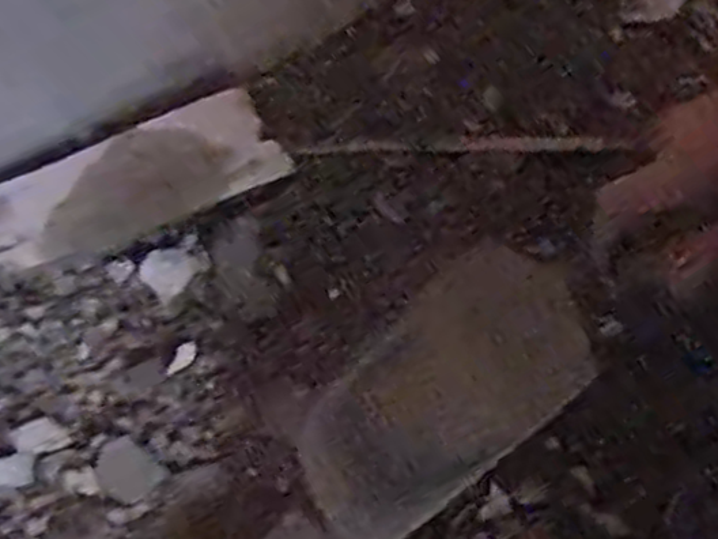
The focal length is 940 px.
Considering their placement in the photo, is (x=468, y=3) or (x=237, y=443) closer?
(x=237, y=443)

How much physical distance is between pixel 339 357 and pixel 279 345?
0.118 ft

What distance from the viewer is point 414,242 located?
1.849ft

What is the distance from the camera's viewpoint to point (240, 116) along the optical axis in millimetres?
586

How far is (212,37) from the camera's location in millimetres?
649

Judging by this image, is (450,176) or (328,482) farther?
(450,176)

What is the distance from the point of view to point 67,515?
490 millimetres

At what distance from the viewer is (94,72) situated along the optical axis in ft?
2.056

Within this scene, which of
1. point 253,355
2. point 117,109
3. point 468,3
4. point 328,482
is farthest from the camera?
point 468,3

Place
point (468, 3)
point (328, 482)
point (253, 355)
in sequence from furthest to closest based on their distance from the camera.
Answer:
point (468, 3)
point (253, 355)
point (328, 482)

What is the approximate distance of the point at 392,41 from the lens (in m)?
0.706

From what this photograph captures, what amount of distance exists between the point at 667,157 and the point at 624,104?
63 mm

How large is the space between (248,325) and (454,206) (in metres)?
0.144

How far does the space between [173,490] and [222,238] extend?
0.503 ft

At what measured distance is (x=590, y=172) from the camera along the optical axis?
59.0 centimetres

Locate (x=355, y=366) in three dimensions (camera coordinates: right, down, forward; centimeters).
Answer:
(-0.2, 5.4, 52.8)

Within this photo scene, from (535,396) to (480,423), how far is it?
3.3 cm

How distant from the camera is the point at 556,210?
569 mm

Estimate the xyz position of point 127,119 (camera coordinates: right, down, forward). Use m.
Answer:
(-0.156, -0.102, 0.646)

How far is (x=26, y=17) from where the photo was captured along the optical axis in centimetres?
57.3

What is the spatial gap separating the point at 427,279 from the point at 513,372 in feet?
0.250

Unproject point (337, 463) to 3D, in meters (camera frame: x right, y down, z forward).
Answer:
(-0.011, 0.102, 0.495)

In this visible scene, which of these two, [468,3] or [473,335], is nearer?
[473,335]
